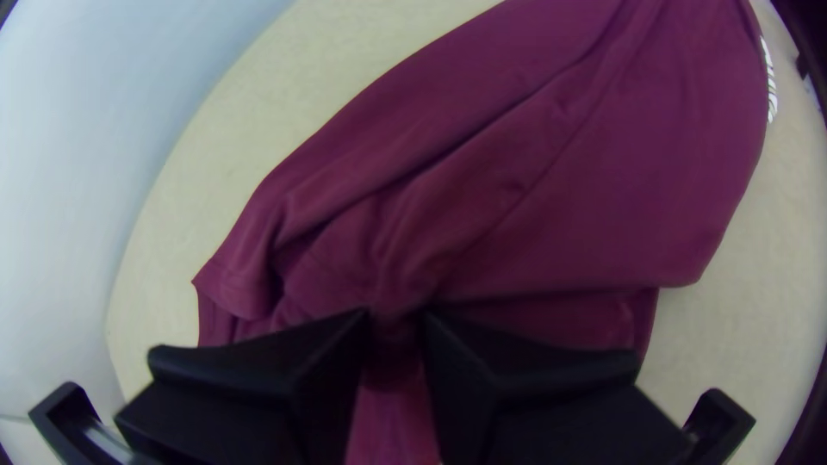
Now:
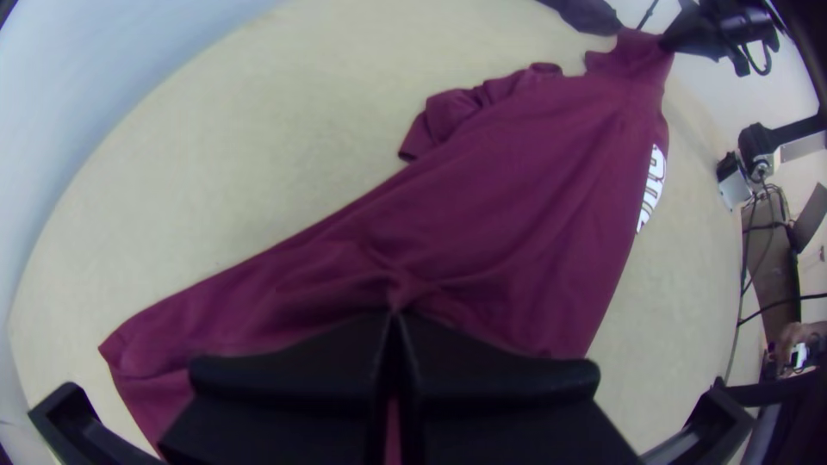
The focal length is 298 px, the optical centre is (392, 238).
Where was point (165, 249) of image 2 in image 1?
hidden
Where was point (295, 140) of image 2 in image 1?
[404, 49]
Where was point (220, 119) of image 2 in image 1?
[313, 56]
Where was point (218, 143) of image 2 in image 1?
[317, 75]
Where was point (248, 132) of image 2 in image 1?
[349, 56]
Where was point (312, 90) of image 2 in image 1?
[405, 10]
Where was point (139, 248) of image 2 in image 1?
[242, 196]
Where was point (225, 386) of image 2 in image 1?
on the gripper
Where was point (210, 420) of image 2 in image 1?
on the gripper
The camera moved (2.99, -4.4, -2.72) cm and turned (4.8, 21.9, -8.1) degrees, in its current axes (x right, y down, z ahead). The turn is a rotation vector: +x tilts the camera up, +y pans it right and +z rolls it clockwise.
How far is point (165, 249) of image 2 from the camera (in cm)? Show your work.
Same point in image 1: hidden, so can't triangulate
Depth ≈ 17.2 cm
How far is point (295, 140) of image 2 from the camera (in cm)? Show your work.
Same point in image 1: (404, 49)
Lens distortion: too large to triangulate
Depth ≈ 20.6 cm
